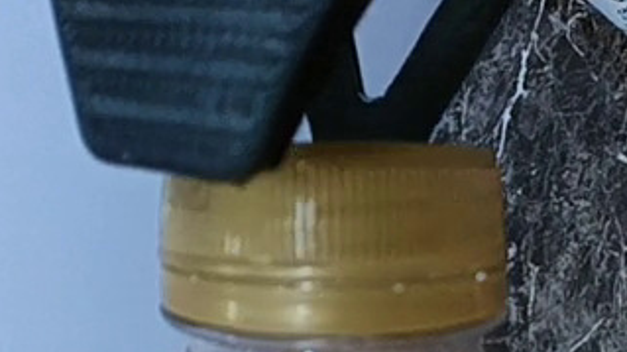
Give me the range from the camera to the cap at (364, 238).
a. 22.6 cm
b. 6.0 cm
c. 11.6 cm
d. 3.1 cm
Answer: b
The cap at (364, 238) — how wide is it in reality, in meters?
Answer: 0.017 m.
